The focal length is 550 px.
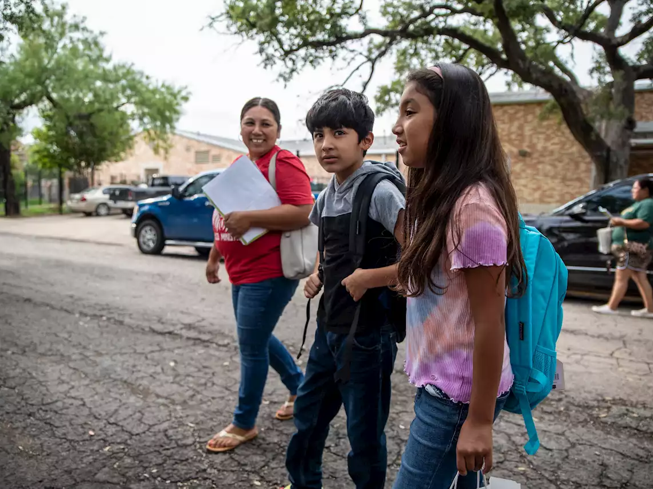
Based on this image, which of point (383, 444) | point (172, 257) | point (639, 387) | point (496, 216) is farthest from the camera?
point (172, 257)

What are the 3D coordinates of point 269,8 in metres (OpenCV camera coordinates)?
(-1.30, -5.40, 12.48)

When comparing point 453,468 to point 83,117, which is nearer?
point 453,468

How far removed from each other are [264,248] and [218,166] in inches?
1443

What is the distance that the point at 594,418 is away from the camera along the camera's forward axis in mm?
3646

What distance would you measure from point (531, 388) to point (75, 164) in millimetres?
33393

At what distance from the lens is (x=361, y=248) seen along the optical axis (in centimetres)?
201

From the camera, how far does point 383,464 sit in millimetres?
2143

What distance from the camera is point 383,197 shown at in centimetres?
197

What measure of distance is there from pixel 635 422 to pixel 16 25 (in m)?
6.95

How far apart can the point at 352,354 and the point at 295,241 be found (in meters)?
0.99

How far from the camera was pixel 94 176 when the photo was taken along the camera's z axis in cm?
4129

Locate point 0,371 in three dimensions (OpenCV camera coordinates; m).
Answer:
(-2.54, 0.99, 4.27)

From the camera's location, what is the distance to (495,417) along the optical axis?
1.53m

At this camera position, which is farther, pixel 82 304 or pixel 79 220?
pixel 79 220

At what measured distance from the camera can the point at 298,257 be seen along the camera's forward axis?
2884 millimetres

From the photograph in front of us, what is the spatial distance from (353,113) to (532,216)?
7020 mm

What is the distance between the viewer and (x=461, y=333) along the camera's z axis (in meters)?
1.43

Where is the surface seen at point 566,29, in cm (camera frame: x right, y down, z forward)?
(554, -497, 1259)

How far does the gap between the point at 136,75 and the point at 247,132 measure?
2720 centimetres

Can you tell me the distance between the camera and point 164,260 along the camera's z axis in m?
10.9

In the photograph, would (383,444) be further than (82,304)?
No

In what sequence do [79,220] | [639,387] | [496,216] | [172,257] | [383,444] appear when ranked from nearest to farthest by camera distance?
[496,216] < [383,444] < [639,387] < [172,257] < [79,220]
